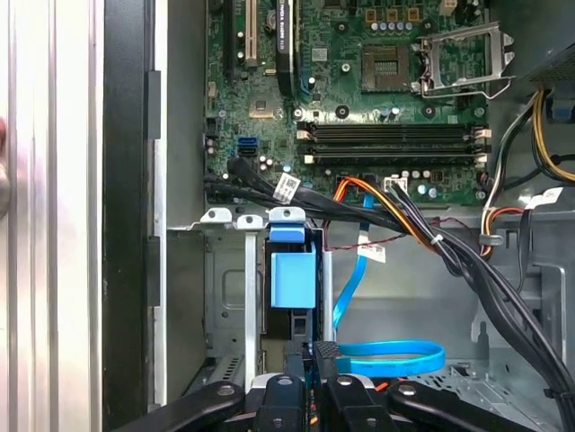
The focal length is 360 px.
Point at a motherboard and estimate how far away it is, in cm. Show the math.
Location: (314, 98)
Edges: (206, 102), (485, 102)
Apparent span = 485 - 206 = 279 px
Actual span ~ 24.2 cm
Distance = focal length * actual span / apparent span = 360 * 24.2 / 279 = 31.2 cm
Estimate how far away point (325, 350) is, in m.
0.149
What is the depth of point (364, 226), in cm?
26.6
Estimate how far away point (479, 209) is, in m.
0.312
